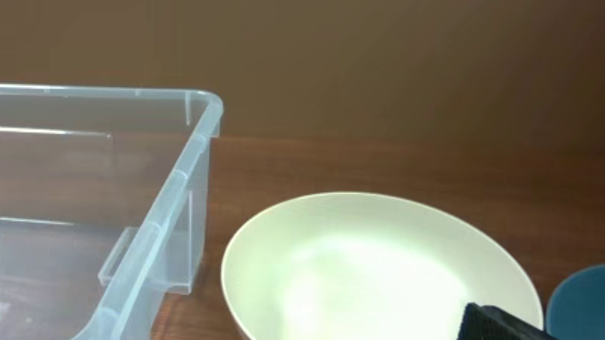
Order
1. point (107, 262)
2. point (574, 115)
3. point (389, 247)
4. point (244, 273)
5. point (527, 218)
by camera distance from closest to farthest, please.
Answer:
point (244, 273) → point (107, 262) → point (389, 247) → point (527, 218) → point (574, 115)

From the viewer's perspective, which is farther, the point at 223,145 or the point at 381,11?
the point at 223,145

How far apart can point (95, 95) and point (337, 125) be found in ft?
1.080

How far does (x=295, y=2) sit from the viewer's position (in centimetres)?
55.2

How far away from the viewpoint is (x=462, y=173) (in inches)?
22.47

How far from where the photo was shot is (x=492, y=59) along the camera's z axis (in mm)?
590

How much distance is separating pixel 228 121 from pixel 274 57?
104 mm

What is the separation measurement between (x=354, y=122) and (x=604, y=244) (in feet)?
0.935

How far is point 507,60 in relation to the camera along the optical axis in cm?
59.1

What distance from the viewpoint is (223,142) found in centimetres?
61.3

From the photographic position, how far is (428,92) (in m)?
0.609

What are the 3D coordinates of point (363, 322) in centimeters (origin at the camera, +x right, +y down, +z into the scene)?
(4.2, 10.8, 36.0)

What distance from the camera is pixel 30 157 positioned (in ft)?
1.316

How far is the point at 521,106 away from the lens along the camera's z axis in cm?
61.9

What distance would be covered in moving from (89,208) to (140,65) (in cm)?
23.8

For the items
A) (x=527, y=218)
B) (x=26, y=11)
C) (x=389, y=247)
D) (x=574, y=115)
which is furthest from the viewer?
(x=574, y=115)

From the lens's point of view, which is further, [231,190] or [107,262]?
[231,190]

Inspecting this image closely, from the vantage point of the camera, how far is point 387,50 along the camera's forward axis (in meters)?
0.581

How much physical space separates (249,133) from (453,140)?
25.8cm

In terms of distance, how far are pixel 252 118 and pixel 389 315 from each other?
0.334m

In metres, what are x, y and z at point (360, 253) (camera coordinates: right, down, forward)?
(0.047, 0.069, 0.422)

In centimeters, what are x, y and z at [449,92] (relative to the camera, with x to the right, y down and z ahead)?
(17.4, -9.4, 60.9)

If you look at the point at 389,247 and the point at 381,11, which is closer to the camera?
the point at 389,247
